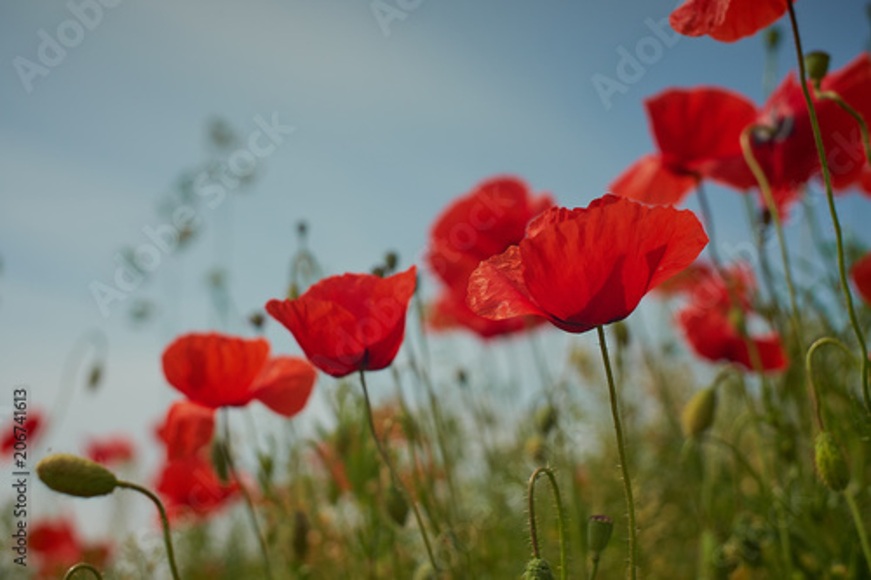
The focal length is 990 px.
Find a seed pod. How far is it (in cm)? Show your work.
Position in the image: (75, 476)
Endpoints: (37, 465), (117, 485)
Size in the image = sqrt((117 - 37)**2 + (485 - 465)**2) = 82 px
Real size ~ 2.3 cm
Distance from the camera = focal length * real size / size in the image = 990 * 2.3 / 82 = 27.8 cm
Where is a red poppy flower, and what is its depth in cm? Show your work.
Position in the image: (587, 263)
Endpoints: (469, 300), (701, 229)
Size in the image = sqrt((701 - 469)**2 + (300 - 229)**2) = 243 px
Real size ~ 6.2 cm
Distance from the camera = focal length * real size / size in the image = 990 * 6.2 / 243 = 25.3 cm
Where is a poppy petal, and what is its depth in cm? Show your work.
Position in the image: (286, 385)
Endpoints: (260, 401), (312, 366)
Size in the image = sqrt((312 - 260)**2 + (401 - 366)**2) = 63 px
Real size ~ 2.2 cm
Distance from the camera = focal length * real size / size in the image = 990 * 2.2 / 63 = 34.6 cm
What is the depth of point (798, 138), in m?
0.376
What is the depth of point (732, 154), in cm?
37.8
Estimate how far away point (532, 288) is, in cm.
25.8
